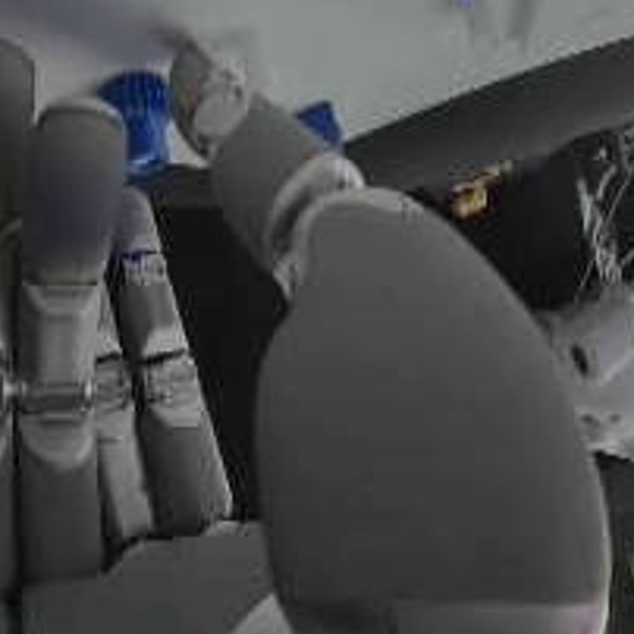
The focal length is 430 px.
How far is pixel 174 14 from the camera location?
0.284 feet

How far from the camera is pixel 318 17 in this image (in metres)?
0.112

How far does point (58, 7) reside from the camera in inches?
2.61

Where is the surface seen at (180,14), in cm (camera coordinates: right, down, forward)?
(-3.1, -5.9, 8.8)

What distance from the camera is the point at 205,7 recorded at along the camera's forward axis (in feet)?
0.293

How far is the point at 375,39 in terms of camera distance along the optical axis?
136 mm

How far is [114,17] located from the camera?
78 millimetres

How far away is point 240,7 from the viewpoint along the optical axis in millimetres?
95

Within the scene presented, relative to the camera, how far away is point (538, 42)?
17.5 cm

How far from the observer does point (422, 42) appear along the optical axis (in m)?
0.150

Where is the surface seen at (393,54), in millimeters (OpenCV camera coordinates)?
(33, -82, 155)

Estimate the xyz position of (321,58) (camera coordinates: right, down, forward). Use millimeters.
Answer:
(4, -73, 138)
